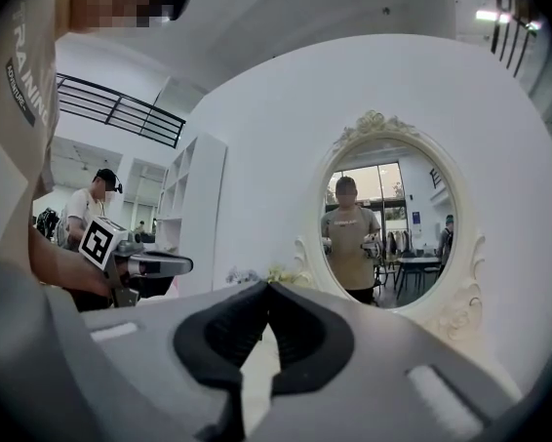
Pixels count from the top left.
depth check: the spot at <161, 146> beyond the spot at <294, 270>? True or false?
True

The spot at <345, 139> and the spot at <170, 144>: which is further from the camera?
The spot at <170, 144>

Which is nearer to us in this shot, the spot at <256, 157> or the spot at <224, 165>?
The spot at <256, 157>

What is the distance between the camera and the spot at <295, 151> (cm)?
About 67.3 centimeters

